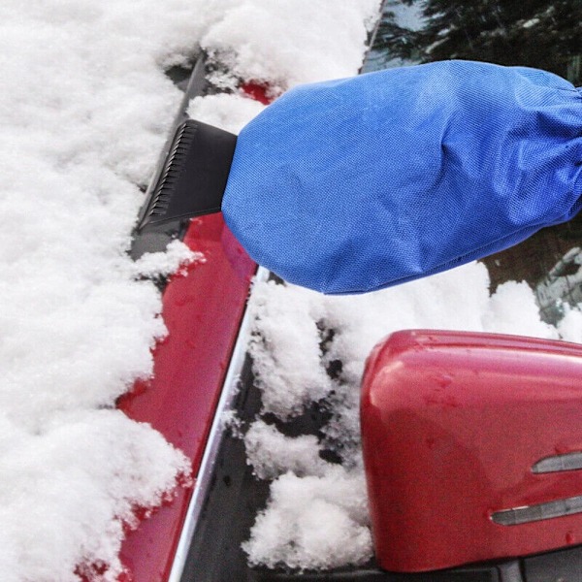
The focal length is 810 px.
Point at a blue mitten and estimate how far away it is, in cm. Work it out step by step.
Pixel: (405, 172)
Edges: (222, 210), (580, 134)
Span in the image = √((580 - 222)² + (210 - 134)²) = 366 px
Actual span ≈ 23.0 cm
Distance from the camera = focal length · actual span / span in the image = 810 · 23.0 / 366 = 50.9 cm
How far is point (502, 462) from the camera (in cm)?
49.1
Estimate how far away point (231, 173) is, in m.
0.552
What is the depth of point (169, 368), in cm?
53.4
